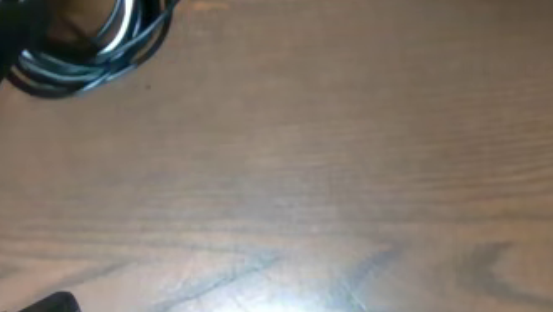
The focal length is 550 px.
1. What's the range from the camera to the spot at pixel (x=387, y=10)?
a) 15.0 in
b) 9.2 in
a
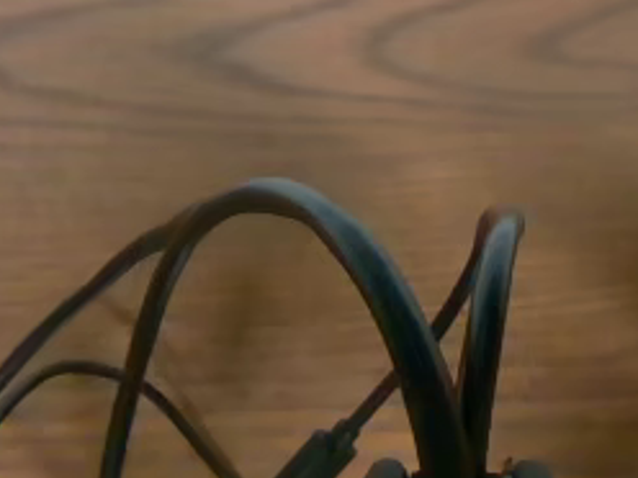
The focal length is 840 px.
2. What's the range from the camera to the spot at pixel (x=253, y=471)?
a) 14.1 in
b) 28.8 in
a
